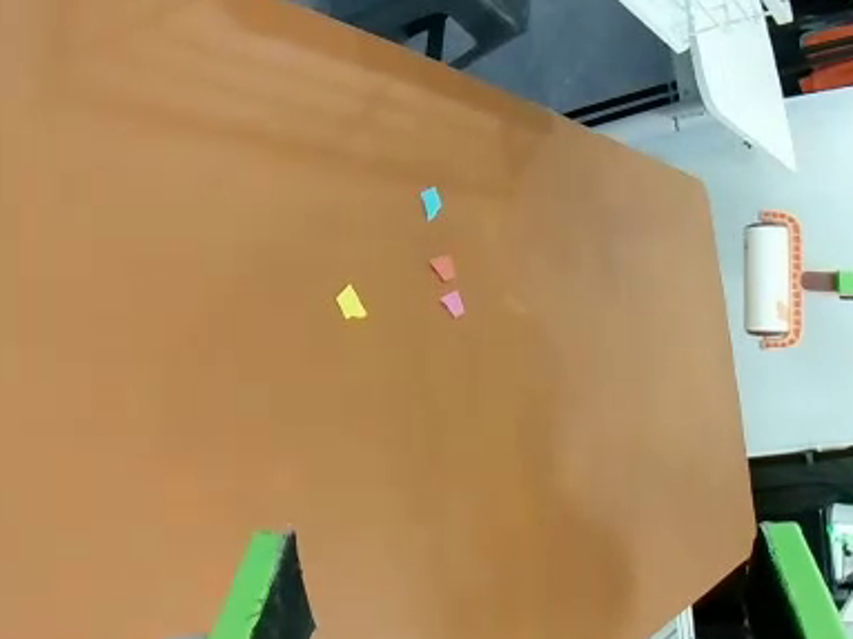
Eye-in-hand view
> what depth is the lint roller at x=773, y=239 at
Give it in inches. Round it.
Estimated at 29 in.
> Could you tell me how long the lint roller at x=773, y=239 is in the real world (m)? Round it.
Roughly 0.13 m.
